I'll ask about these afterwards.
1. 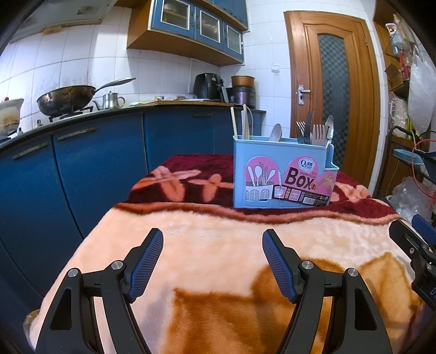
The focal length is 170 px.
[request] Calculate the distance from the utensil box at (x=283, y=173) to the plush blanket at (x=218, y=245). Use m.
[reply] Approximately 0.141 m
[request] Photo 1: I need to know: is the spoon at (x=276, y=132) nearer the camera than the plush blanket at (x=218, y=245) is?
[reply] No
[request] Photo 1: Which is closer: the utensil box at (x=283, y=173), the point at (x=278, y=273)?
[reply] The point at (x=278, y=273)
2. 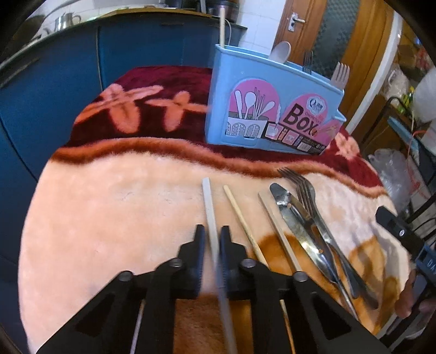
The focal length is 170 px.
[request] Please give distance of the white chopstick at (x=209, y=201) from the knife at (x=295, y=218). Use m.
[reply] Approximately 0.080 m
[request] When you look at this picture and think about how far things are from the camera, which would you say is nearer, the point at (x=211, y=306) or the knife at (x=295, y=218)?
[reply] The point at (x=211, y=306)
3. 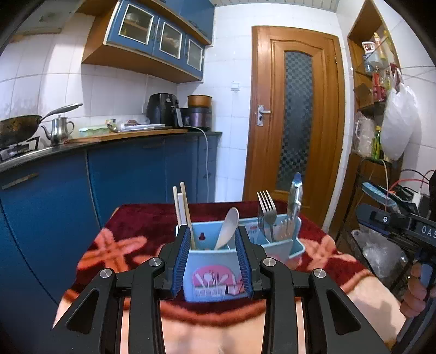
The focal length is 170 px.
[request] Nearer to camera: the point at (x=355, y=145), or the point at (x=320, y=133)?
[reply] The point at (x=355, y=145)
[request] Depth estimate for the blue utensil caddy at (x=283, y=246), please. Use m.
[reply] Approximately 0.195 m
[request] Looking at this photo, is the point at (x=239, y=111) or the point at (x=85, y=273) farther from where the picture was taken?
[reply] The point at (x=239, y=111)
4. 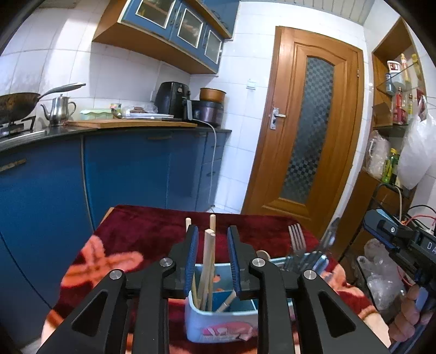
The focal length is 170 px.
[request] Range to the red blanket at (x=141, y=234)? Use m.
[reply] Approximately 0.323 m
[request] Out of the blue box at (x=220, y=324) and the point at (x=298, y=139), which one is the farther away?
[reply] The point at (x=298, y=139)
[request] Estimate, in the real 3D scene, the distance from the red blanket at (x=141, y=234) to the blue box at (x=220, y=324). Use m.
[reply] Approximately 0.260 m
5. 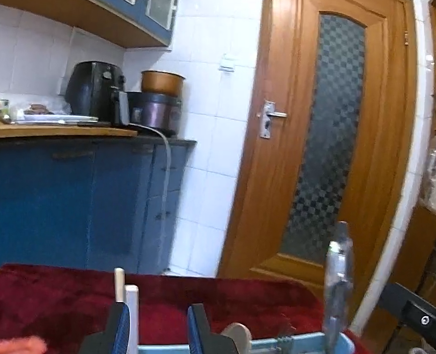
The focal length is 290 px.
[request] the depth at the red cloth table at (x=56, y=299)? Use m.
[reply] Approximately 0.304 m
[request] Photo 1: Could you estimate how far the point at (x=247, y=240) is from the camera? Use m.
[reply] Approximately 0.191 m
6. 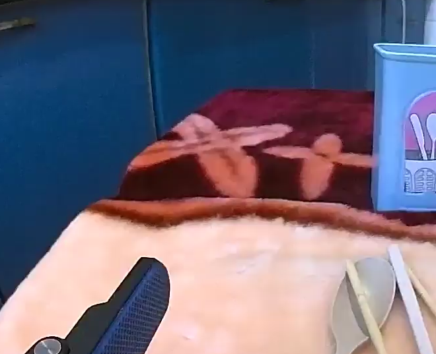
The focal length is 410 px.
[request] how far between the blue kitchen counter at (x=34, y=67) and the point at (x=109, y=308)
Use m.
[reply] Approximately 0.578 m
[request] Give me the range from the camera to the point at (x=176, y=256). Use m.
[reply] Approximately 0.235 m
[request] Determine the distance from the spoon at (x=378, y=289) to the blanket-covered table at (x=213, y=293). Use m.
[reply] Approximately 0.082 m
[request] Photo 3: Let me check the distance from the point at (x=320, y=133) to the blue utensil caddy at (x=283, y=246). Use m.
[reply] Approximately 1.373 m
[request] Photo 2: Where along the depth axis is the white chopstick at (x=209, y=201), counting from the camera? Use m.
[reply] Approximately 0.137 m
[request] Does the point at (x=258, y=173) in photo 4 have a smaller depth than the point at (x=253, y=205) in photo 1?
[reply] No
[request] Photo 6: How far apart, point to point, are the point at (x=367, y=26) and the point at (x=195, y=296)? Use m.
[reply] Approximately 1.148 m
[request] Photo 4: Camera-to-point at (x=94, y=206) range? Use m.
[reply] Approximately 0.506 m
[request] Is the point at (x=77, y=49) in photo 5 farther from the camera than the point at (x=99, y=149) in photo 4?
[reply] Yes
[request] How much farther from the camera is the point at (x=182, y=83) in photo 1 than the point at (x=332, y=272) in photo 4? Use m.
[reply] 0.972 m
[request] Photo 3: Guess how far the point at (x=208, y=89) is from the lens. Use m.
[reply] Approximately 1.452 m
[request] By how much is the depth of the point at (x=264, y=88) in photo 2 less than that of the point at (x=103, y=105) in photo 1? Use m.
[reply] 0.641 m
